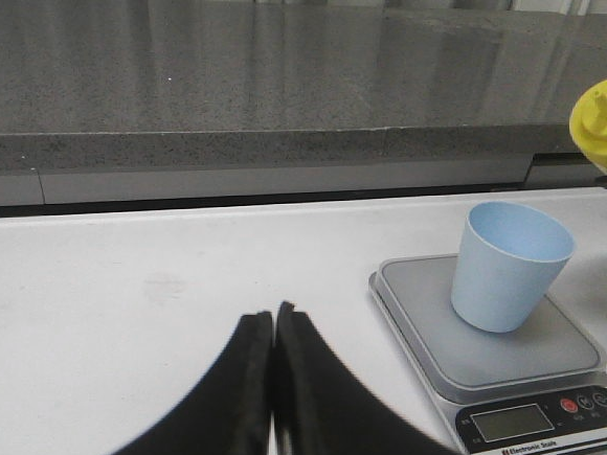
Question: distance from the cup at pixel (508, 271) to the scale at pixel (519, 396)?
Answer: around 9.6 centimetres

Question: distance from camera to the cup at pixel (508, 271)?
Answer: around 36.2 centimetres

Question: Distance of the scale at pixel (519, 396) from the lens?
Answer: around 37.8 centimetres

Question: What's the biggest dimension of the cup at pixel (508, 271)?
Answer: around 10.1 centimetres

